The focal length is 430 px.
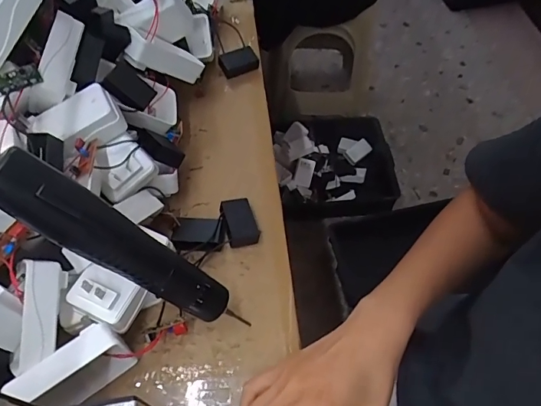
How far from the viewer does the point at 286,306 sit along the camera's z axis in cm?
40.2

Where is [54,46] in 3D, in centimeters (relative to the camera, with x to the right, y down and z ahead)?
(-19.8, -14.3, 39.0)

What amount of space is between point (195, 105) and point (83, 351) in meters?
0.329

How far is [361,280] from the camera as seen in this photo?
1.169m

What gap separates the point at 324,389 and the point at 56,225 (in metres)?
0.212

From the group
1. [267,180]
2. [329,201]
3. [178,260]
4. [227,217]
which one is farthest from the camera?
[329,201]

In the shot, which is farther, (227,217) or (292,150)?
(292,150)

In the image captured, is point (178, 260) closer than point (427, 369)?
Yes

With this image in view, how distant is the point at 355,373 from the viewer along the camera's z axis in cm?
31.2

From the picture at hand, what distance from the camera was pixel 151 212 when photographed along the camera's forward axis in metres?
0.419

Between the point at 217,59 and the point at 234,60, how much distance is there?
25 millimetres

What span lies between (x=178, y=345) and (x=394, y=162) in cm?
118.0

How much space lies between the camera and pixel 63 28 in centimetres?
40.1

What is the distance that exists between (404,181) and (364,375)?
1.160 metres

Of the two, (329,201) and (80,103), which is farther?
(329,201)

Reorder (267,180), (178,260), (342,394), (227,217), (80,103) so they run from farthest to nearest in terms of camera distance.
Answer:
(267,180), (227,217), (80,103), (178,260), (342,394)

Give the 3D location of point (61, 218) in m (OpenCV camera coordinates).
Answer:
(-0.134, 0.010, 0.274)

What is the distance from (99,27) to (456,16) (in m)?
1.860

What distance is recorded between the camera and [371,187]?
1.340 meters

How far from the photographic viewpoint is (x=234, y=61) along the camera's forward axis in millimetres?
576

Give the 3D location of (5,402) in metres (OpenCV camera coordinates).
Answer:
(-0.145, 0.109, 0.233)

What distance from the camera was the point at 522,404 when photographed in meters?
0.263

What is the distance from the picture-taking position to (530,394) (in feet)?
0.845
